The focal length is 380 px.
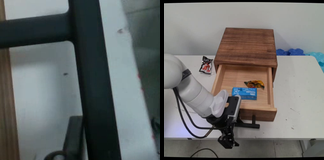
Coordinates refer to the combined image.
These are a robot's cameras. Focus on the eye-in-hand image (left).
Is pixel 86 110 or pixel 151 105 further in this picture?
pixel 151 105

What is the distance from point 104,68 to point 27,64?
3.20 inches

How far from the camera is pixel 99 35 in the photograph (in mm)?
186

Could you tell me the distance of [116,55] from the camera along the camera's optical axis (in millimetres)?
250

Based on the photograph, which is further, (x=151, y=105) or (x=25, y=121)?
(x=151, y=105)

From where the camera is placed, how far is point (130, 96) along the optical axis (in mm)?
245

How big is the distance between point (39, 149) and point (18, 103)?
32 millimetres

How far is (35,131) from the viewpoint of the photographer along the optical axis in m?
0.243

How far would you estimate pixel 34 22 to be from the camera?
0.192 metres

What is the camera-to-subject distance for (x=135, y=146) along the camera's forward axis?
239 millimetres

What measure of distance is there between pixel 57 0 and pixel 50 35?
72mm

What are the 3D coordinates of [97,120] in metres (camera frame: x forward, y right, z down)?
(0.178, 0.008, 0.019)

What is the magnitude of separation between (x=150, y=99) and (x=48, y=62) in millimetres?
553

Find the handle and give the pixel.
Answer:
[91,84]

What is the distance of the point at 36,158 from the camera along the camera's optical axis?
0.785 ft

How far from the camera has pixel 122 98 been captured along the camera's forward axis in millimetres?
245

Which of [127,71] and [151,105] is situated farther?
[151,105]

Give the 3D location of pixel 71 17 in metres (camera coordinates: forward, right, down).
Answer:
(0.191, -0.004, -0.031)
